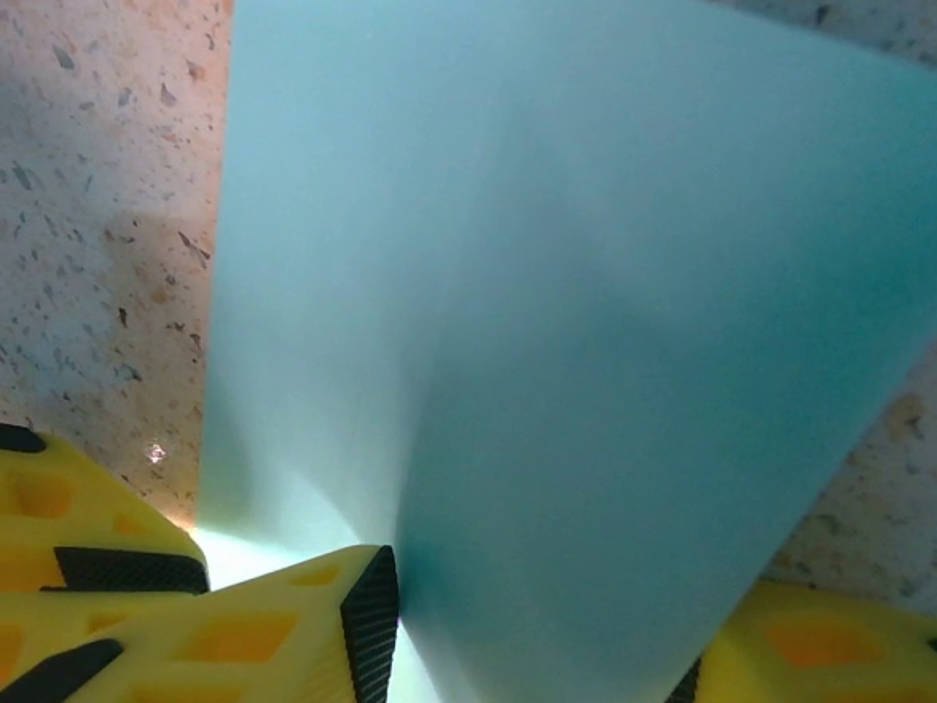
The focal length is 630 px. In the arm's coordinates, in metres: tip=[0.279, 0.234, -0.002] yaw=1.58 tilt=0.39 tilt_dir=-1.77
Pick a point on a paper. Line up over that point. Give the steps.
Paper: pixel (590, 252)
Spot straight below the gripper: (521, 574)
Offset right in the image ≈ 0.009 m
Offset up in the image ≈ 0.051 m
Image right, in the arm's axes = (cos(yaw), sin(yaw)) = (cos(1.58), sin(1.58)) = (-0.009, 1.000)
Image up, in the arm's axes = (-sin(yaw), cos(yaw)) = (-1.000, -0.009)
Move = offset right × image right + offset up × image up = 0.009 × (-0.009, 1.000) + 0.051 × (-1.000, -0.009) = (-0.051, 0.009) m
New position = tip + move = (0.279, 0.234) + (-0.051, 0.009) = (0.228, 0.243) m
Length of the move = √((-0.051)² + 0.009²) = 0.052 m
Already lined up (within 0.02 m)? 0.052 ≥ 0.02, so no
